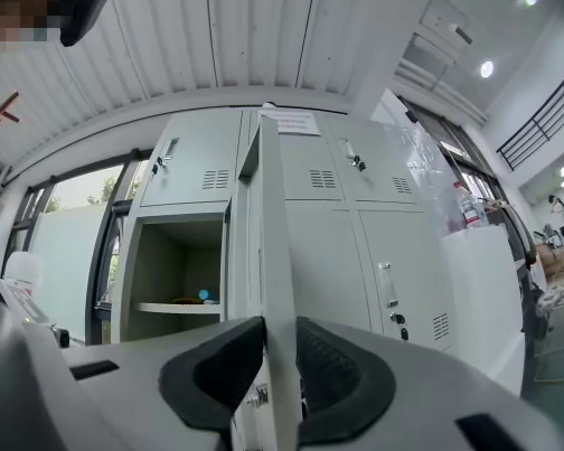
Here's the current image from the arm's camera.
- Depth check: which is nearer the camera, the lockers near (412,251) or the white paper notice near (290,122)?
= lockers
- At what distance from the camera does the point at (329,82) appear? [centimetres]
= 135.4
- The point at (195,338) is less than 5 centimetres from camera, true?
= Nope
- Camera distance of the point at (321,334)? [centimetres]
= 8.1
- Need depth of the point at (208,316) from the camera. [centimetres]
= 62.8
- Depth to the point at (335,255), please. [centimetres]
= 36.8
